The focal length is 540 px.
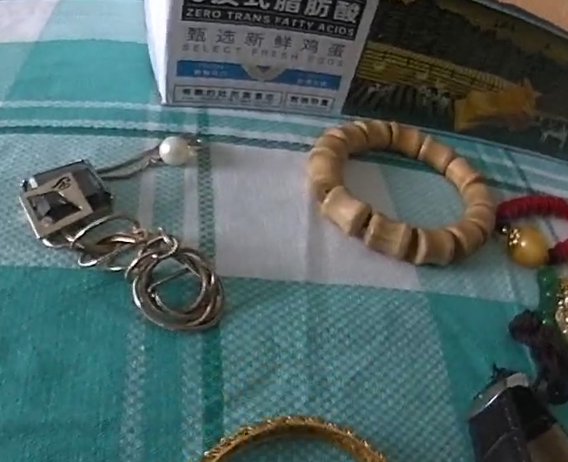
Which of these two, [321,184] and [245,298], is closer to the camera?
[245,298]

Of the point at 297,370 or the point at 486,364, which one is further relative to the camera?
the point at 486,364

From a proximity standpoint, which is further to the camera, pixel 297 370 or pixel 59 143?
pixel 59 143

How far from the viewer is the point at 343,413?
147 mm

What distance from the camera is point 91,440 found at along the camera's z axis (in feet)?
0.398

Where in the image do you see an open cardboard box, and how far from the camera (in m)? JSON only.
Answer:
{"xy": [353, 30], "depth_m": 0.231}

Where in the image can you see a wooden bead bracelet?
[406, 192]

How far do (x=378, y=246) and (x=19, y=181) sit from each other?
134mm

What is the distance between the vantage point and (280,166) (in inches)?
8.81

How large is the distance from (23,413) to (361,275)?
0.121 meters

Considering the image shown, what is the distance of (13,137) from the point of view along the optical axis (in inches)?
7.99

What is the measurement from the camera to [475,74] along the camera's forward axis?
259 millimetres

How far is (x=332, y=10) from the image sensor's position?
0.727 feet

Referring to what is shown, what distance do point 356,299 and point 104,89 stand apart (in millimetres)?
154

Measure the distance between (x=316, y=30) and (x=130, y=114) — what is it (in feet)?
0.295

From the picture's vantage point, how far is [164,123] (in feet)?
0.749

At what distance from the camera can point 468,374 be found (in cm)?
17.1

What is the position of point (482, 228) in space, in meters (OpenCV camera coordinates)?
(0.082, -0.005, 0.212)

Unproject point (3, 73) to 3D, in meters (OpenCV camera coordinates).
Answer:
(-0.135, -0.088, 0.240)
